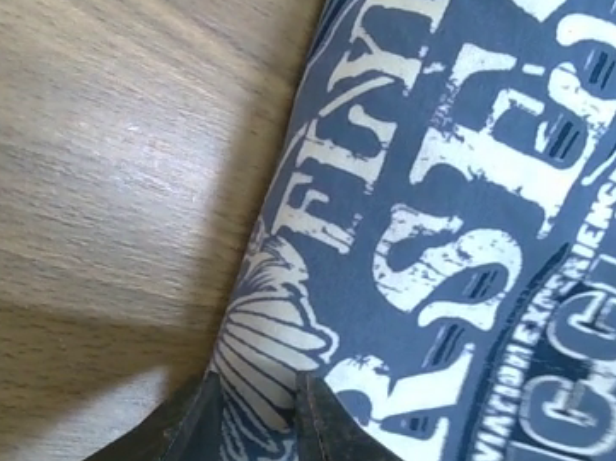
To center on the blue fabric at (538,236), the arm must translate right.
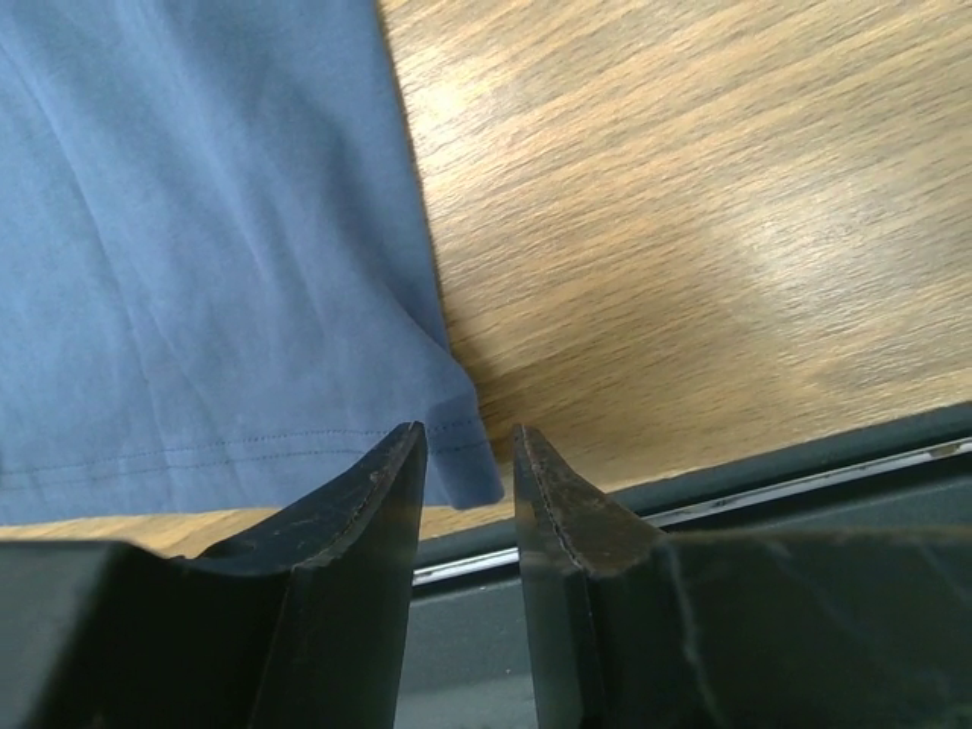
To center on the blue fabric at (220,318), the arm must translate left.
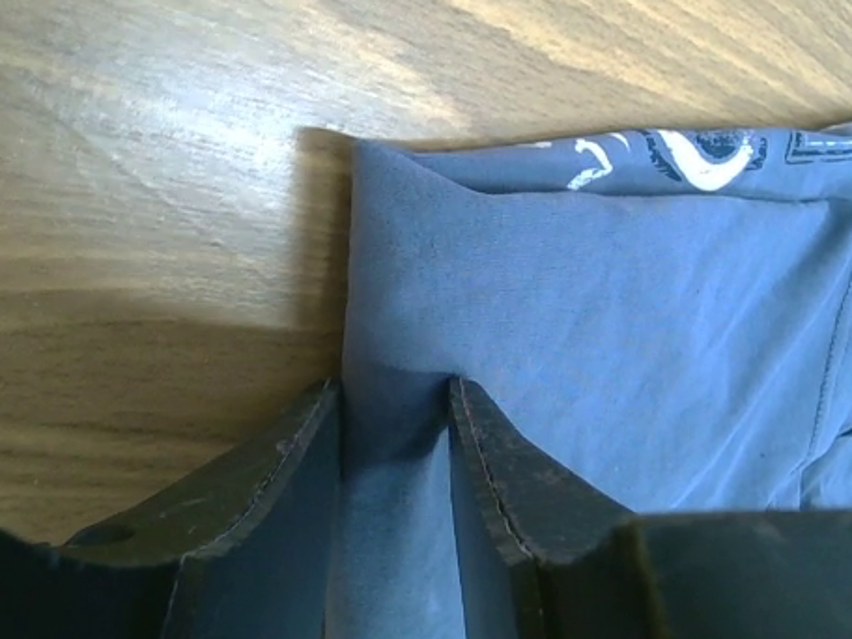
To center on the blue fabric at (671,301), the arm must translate right.
